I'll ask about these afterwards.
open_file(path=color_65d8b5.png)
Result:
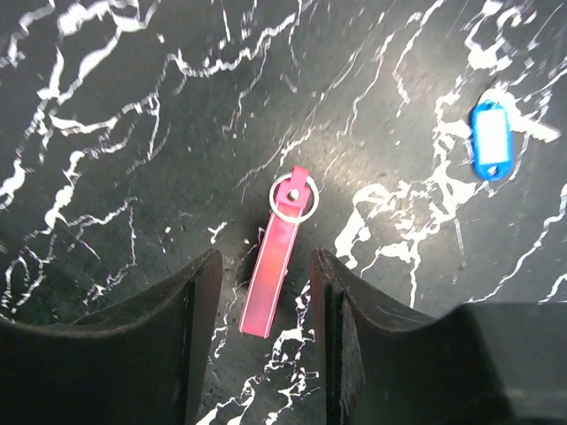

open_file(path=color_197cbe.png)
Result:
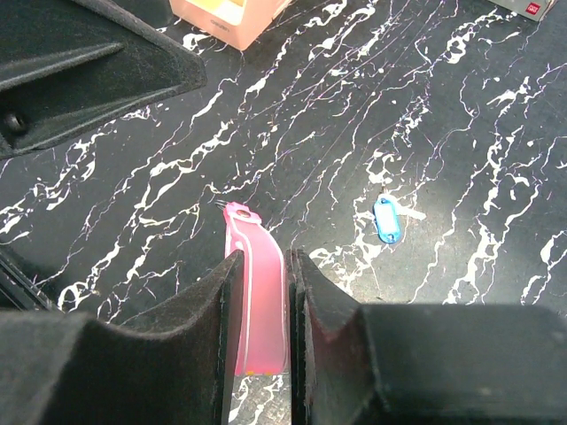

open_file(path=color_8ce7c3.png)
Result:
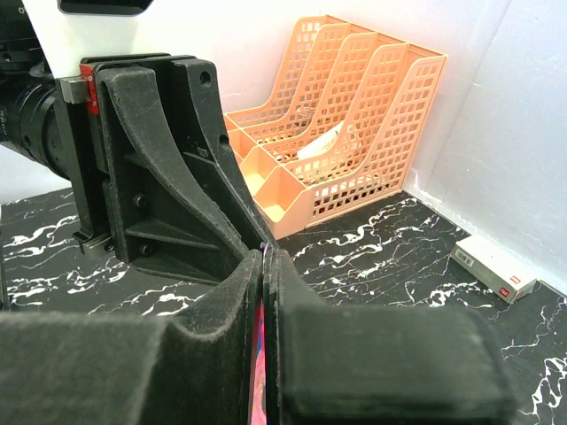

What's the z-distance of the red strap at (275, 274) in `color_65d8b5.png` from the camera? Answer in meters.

Around 0.206 m

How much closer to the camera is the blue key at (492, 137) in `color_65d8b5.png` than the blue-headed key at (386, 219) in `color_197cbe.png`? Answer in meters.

0.157 m

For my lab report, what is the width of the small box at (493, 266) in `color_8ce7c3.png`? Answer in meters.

Around 0.064 m

